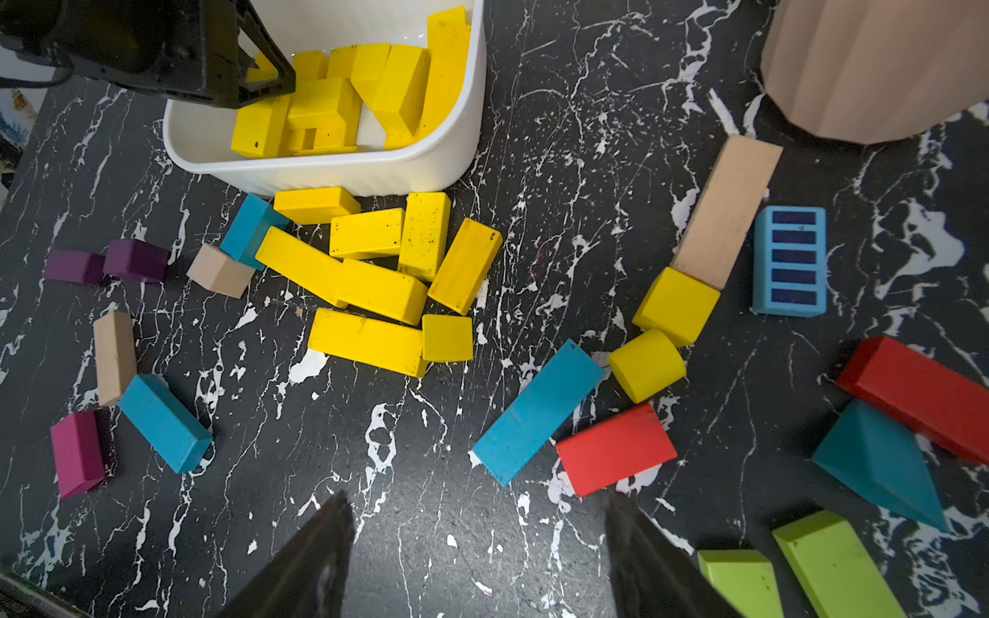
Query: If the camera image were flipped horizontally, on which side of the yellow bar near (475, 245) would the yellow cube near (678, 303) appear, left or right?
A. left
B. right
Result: A.
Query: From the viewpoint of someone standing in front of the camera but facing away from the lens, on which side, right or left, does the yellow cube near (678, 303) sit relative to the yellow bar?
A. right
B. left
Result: A.
